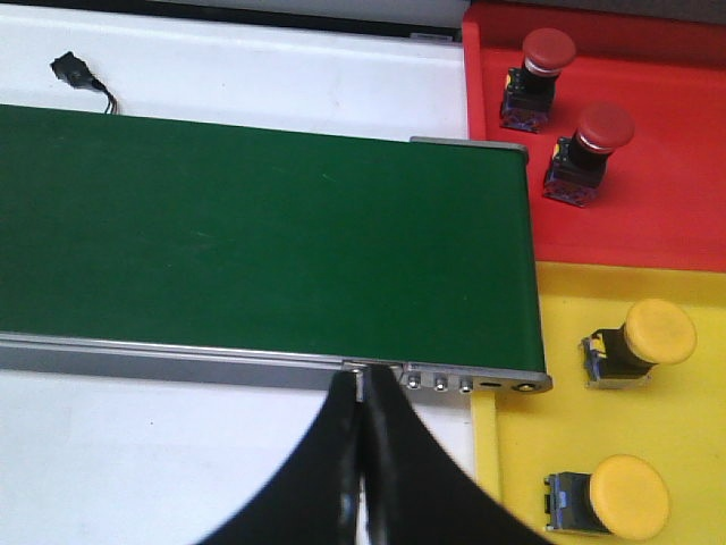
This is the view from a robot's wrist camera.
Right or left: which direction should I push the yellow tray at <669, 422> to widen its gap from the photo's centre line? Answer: Right.
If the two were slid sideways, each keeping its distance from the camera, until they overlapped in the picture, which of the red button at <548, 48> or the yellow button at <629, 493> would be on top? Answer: The yellow button.
